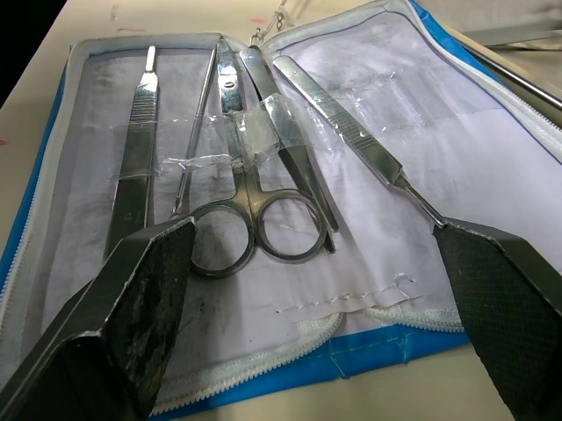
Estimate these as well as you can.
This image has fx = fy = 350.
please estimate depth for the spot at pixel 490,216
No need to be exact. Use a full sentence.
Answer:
By my estimate, the spot at pixel 490,216 is 10 cm from the camera.
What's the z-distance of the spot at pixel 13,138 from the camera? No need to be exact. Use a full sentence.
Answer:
Relative to the camera, the spot at pixel 13,138 sits at a depth of 12 cm.
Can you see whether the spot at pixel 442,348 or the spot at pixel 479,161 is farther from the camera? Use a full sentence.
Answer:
Of the spot at pixel 442,348 and the spot at pixel 479,161, the more distant from the viewpoint is the spot at pixel 479,161.
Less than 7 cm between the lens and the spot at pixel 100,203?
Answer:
no
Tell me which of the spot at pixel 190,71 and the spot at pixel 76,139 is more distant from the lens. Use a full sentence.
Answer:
For the spot at pixel 190,71 versus the spot at pixel 76,139, the deeper object is the spot at pixel 190,71.
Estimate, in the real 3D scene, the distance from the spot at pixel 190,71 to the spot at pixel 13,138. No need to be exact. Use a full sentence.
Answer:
distance from the spot at pixel 190,71 to the spot at pixel 13,138 is roughly 7 cm
